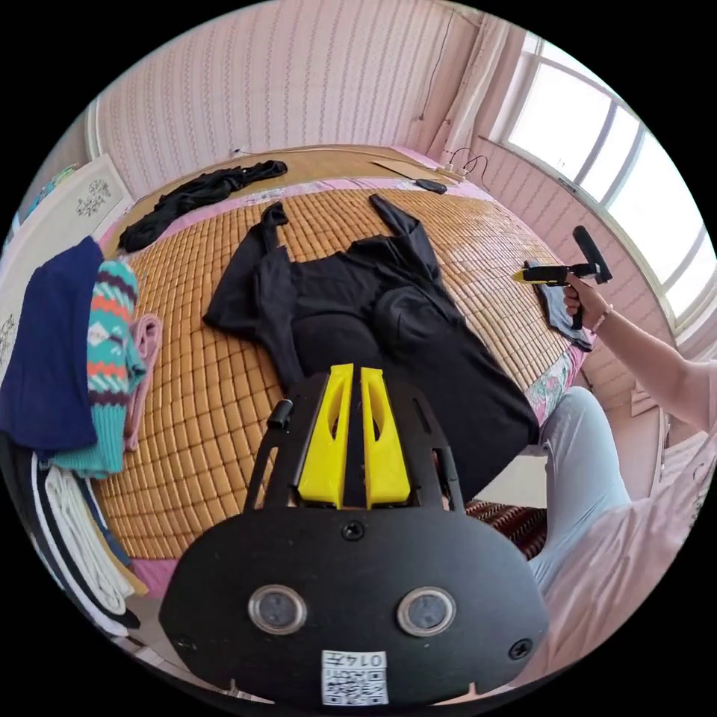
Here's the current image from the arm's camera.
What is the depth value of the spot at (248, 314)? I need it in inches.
12.5 inches
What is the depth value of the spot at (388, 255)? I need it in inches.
17.3 inches
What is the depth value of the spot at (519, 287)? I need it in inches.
20.0 inches
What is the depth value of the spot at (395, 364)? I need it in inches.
12.8 inches
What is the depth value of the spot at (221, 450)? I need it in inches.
9.6 inches
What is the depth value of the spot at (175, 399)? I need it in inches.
10.1 inches
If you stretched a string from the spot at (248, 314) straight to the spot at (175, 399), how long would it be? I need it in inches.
7.4 inches
